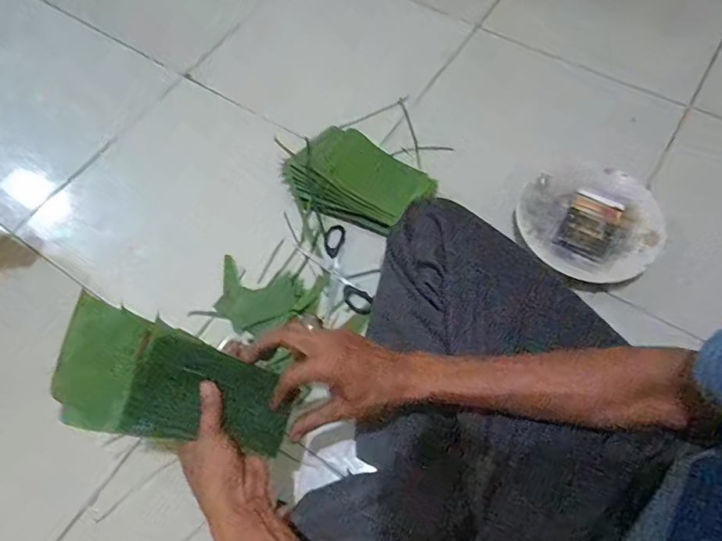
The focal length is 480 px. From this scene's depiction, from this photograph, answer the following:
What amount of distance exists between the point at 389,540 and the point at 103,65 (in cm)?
94.6

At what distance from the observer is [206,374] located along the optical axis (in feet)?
1.49

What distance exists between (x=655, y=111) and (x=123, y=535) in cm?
103.0

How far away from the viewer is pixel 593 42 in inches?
49.60

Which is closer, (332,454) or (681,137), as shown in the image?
(332,454)

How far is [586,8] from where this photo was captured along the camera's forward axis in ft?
3.81

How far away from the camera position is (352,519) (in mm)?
472

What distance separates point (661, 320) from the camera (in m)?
0.64

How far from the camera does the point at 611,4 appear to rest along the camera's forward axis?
111.9cm

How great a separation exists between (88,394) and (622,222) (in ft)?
2.24

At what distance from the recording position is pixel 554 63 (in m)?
0.86

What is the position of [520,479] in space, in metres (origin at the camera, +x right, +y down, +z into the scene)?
(0.150, 0.197, 0.447)

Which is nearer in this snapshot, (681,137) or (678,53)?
(681,137)

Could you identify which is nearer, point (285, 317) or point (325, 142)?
point (285, 317)

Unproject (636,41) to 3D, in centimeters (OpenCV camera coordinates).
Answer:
(66.7, -55.4, 114.8)

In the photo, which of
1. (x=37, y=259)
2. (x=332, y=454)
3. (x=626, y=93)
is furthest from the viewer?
(x=626, y=93)

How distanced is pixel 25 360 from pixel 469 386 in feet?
2.00

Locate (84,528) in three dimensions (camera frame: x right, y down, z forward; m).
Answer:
(-0.328, 0.305, 0.564)

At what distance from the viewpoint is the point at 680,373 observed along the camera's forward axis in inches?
16.03

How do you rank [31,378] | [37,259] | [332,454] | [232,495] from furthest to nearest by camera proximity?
[37,259] → [31,378] → [332,454] → [232,495]

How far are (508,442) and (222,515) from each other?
0.896 feet

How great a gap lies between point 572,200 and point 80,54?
36.47 inches

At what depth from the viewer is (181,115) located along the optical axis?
35.02 inches
